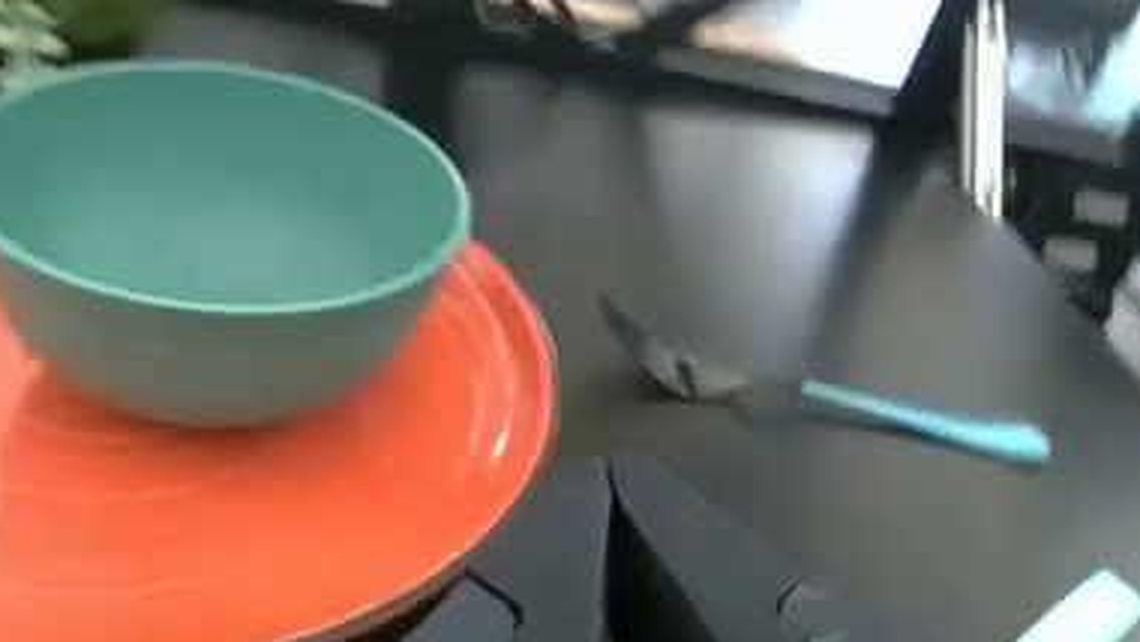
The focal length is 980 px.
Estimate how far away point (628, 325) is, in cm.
41.3
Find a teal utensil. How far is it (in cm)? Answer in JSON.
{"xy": [1009, 442], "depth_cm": 41.1}
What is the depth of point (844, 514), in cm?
35.6
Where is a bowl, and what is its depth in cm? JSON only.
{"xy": [217, 217], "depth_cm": 35.2}
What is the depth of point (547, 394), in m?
0.33
